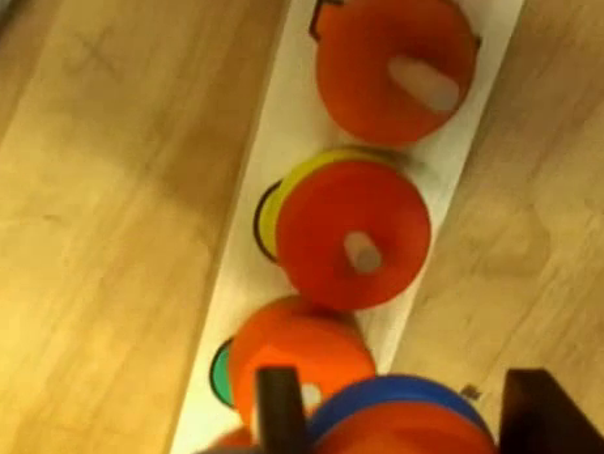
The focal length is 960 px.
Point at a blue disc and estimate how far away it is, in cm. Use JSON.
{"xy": [394, 387], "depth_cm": 17.1}
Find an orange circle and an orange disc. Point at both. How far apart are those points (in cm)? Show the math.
Orange circle: pixel (296, 335), depth: about 23.7 cm
Orange disc: pixel (353, 221), depth: about 22.3 cm
Offset across the image: about 3.0 cm
Depth offset = 23.7 - 22.3 = 1.4 cm
Total distance = sqrt(offset across the image^2 + depth offset^2) = sqrt(3.0^2 + 1.4^2) = 3.3 cm
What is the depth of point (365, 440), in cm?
16.1
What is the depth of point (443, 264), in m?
0.267
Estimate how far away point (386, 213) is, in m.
0.224
